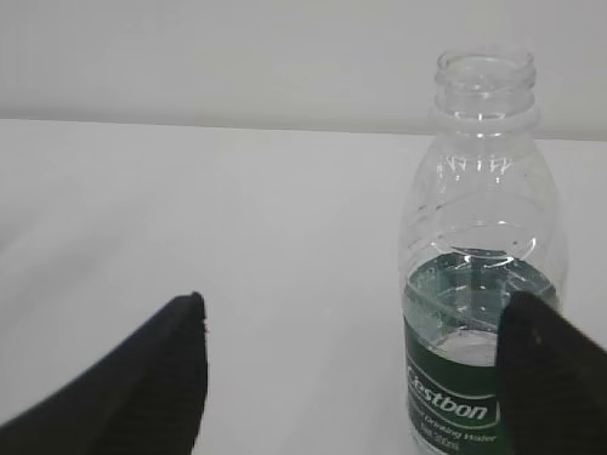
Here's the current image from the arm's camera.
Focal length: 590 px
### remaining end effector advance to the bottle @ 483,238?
Something like 0.065 metres.

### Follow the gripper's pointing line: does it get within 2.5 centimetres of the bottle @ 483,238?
No

